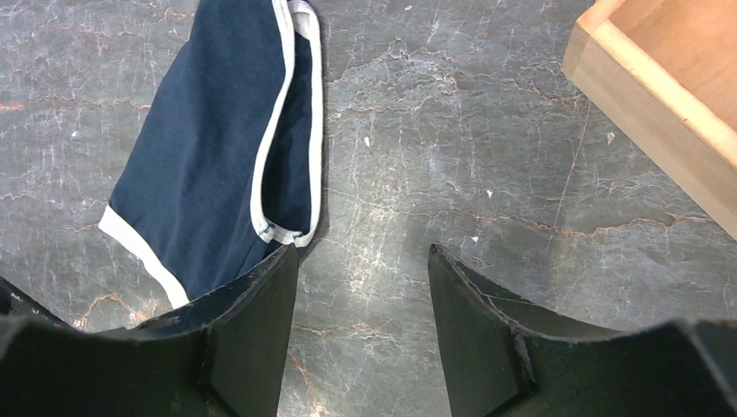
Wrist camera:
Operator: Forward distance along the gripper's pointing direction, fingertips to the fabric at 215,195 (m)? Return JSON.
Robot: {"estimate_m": 0.077}
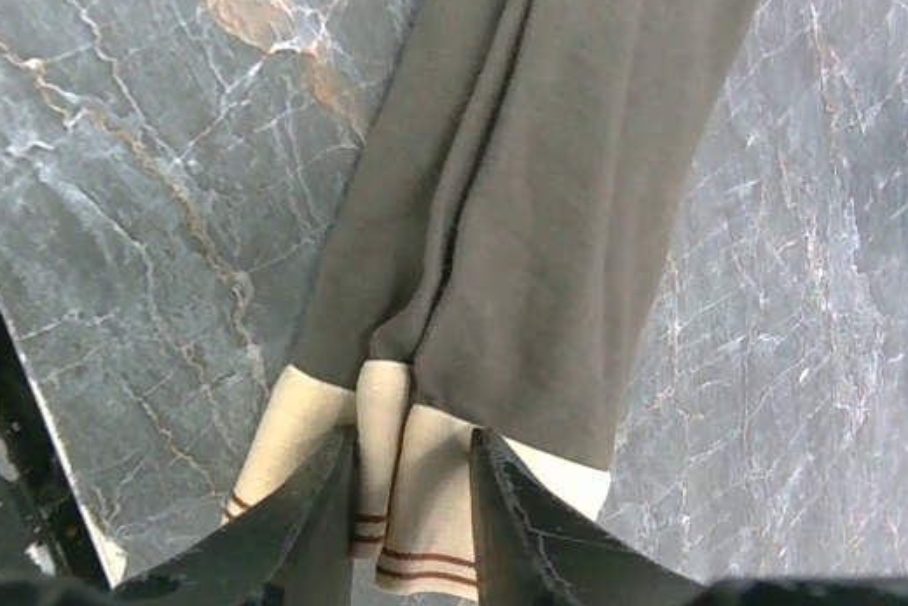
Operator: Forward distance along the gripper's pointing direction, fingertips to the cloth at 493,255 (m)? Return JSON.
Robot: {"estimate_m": 0.036}
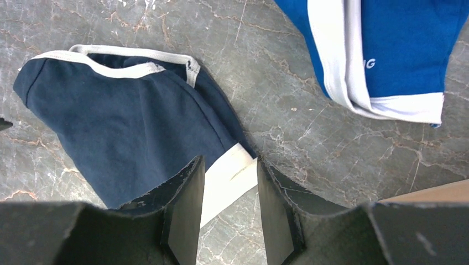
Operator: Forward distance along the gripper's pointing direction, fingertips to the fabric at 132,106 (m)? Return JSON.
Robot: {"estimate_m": 0.067}
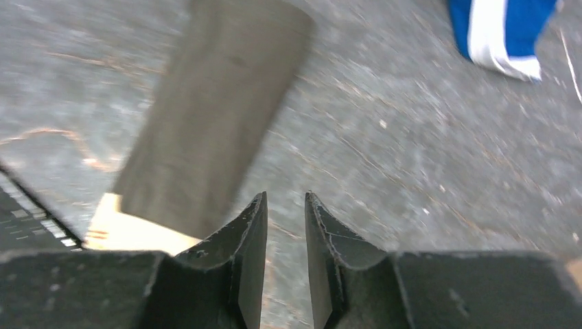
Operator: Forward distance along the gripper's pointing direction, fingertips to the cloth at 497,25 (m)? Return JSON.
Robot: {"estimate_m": 0.156}
